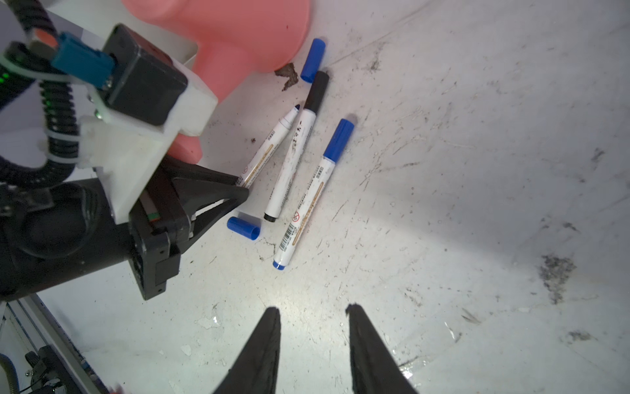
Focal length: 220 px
In the photo, does the salmon-pink plastic watering can appear to the left of the hand?
[1] No
[2] Yes
[2] Yes
How much do the fingers need to go left or right to get in line with the blue cap near <316, 54>?
0.7 cm right
In the wrist image, what vertical offset does the blue cap near <316, 54> have from the end effector's pointing axis?
[1] 10.1 cm down
[2] 10.1 cm up
[2] 10.1 cm up
Tell me whether the salmon-pink plastic watering can is above or below the gripper axis in the wrist view, and how far.
[1] 11.4 cm down
[2] 11.4 cm up
[2] 11.4 cm up
How far forward, along the gripper's axis, is the salmon-pink plastic watering can from the tips of the jaws?
[1] 10.9 cm
[2] 7.1 cm
[3] 16.8 cm
[4] 25.8 cm
[3] 16.8 cm
10 cm forward along the gripper axis — would that still leave it short of the blue cap near <316, 54>?
[1] Yes
[2] No
[1] Yes
